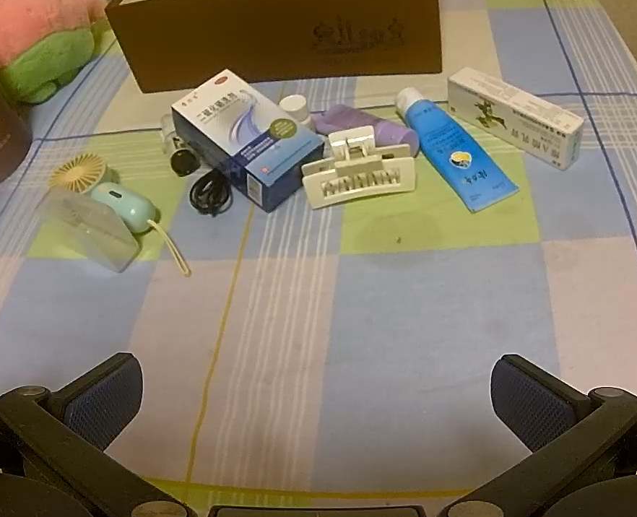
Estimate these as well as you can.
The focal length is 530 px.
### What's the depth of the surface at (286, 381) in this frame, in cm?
34.0 cm

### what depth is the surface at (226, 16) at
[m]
0.486 m

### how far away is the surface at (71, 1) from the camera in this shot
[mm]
599 mm

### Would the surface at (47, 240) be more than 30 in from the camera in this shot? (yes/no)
No

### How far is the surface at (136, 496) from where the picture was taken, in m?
0.062 m

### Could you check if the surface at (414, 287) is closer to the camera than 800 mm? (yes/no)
Yes

